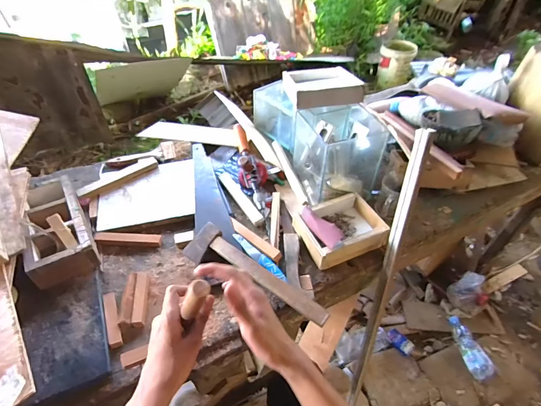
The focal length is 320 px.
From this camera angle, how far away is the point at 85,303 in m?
0.579

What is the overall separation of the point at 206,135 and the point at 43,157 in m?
1.889

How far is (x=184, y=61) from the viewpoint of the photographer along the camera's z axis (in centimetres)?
237.6

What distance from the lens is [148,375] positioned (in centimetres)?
38.1

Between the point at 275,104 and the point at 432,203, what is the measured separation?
20.16 inches

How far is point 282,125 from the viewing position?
921 millimetres

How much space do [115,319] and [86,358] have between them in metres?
0.069

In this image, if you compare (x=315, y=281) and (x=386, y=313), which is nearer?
(x=315, y=281)

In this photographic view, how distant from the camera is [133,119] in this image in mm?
2527

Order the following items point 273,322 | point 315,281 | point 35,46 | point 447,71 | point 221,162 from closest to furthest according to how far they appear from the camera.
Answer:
point 273,322
point 315,281
point 221,162
point 447,71
point 35,46

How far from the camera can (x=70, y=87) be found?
2063mm

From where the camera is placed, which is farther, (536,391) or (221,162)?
(536,391)

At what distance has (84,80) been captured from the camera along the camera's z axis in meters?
2.005

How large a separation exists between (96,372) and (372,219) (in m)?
0.588

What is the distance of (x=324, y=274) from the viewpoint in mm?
660

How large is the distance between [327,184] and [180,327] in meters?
0.447

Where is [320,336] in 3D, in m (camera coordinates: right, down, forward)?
(0.194, 0.516, 1.229)

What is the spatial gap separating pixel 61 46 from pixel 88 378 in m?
2.035

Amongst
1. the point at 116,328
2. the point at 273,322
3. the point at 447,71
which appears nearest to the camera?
the point at 273,322

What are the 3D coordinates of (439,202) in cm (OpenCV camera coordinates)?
(44.8, -0.1, 84.1)

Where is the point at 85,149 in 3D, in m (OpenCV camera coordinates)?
(-1.345, -0.388, 2.305)

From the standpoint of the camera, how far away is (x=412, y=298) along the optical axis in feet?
4.792

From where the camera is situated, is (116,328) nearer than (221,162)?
Yes
